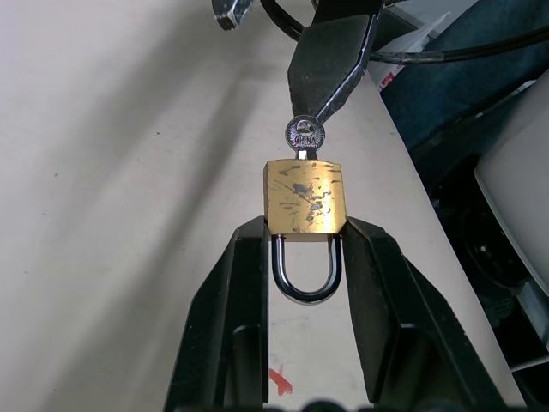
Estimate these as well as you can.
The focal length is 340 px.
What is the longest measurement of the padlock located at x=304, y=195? 5.4 cm end to end.
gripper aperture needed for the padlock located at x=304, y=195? Something like 2.2 cm.
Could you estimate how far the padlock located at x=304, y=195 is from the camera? 9.0 cm.
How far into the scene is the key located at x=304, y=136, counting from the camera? 10.2 cm.
